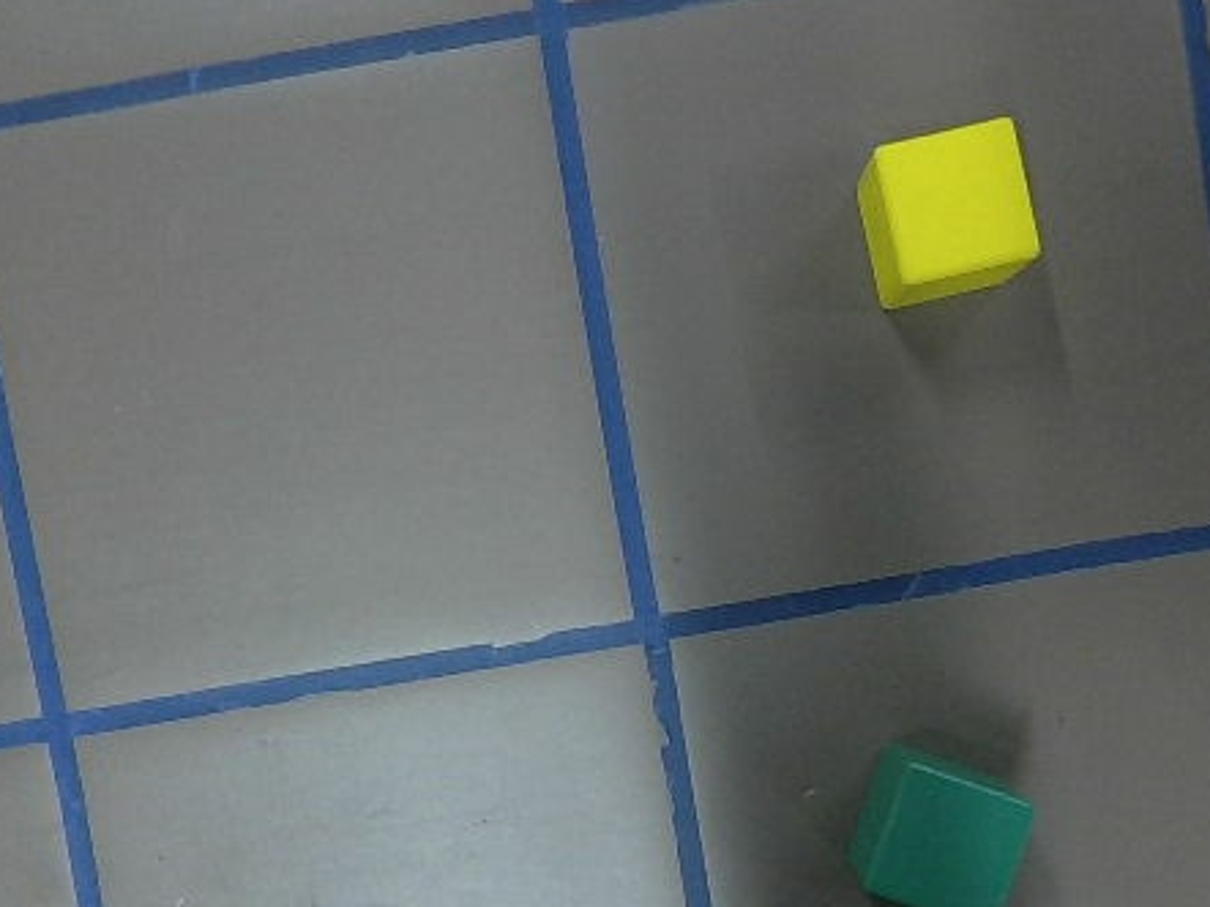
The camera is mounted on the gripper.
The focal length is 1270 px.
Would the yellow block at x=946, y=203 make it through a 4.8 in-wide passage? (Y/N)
Y
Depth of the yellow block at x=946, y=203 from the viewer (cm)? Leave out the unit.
44.0
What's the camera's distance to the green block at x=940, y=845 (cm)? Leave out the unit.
44.7
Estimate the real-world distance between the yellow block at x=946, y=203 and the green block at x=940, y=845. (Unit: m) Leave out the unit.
0.224
